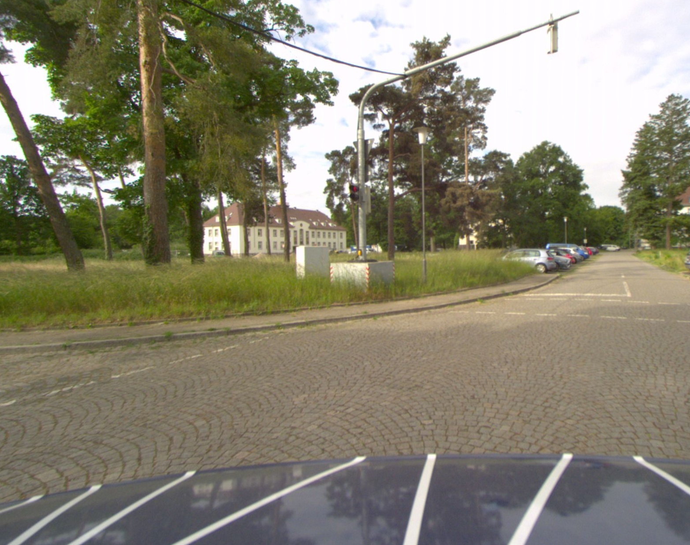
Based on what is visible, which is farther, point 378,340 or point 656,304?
point 656,304

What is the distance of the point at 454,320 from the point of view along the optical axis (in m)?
9.71

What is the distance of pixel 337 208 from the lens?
77921mm

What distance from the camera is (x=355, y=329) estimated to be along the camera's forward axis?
9042 millimetres

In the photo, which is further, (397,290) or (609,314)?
(397,290)

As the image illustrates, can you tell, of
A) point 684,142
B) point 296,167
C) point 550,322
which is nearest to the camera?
point 550,322

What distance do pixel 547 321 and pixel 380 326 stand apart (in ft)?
13.0

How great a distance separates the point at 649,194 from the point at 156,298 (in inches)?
3346

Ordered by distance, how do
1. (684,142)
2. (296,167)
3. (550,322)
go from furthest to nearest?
(684,142)
(296,167)
(550,322)

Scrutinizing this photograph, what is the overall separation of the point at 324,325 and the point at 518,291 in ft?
28.1

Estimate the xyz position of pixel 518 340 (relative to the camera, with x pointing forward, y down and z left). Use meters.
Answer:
(7.02, 1.28, -3.25)

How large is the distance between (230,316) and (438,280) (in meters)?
6.79

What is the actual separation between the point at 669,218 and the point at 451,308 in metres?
74.8

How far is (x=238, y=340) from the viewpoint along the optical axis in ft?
28.8

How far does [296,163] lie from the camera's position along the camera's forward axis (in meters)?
50.9

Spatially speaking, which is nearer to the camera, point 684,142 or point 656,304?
point 656,304

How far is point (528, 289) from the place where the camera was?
581 inches

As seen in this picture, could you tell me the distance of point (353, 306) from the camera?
439 inches

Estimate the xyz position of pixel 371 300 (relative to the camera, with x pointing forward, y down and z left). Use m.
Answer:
(11.51, 0.78, -0.89)

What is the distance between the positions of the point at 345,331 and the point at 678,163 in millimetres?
89337

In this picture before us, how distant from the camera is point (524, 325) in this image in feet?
27.7

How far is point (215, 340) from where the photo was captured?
871cm

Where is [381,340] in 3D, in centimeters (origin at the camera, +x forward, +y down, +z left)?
(770, 127, -77)
